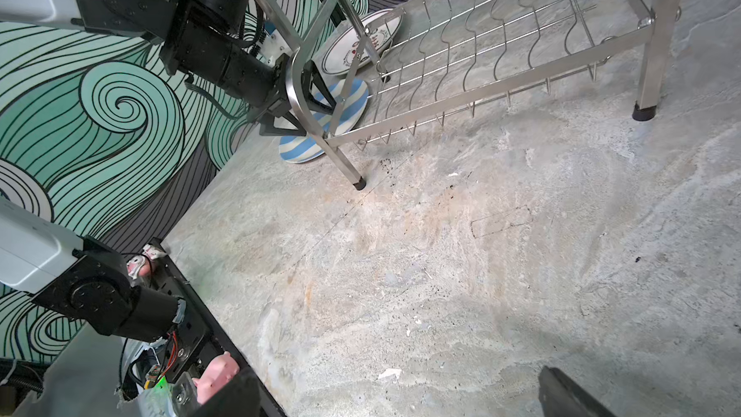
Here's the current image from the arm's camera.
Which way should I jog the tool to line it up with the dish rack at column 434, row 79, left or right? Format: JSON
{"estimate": "right"}
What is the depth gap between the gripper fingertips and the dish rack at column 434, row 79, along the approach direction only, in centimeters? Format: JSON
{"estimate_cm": 42.4}
